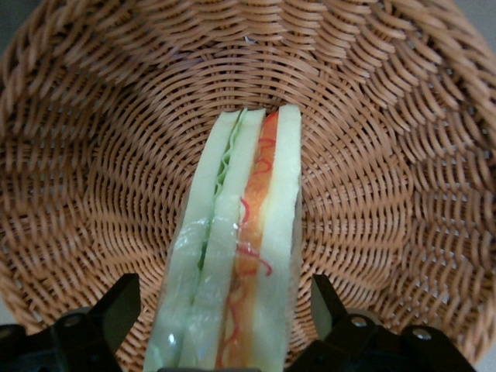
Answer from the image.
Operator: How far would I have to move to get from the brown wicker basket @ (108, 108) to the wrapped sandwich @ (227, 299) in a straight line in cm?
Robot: Around 14.4 cm, point to point.
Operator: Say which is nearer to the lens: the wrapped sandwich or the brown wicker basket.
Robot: Looks like the wrapped sandwich.
